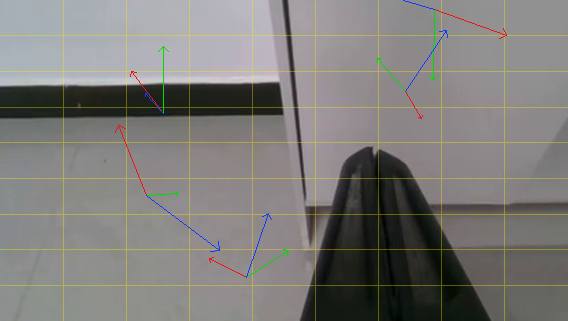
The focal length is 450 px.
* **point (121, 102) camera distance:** 802 millimeters.
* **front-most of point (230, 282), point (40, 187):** Point (230, 282).
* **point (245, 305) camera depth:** 623 millimeters.
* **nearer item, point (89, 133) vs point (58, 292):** Point (58, 292).
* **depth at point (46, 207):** 739 millimeters.
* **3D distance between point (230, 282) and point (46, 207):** 322 millimeters.
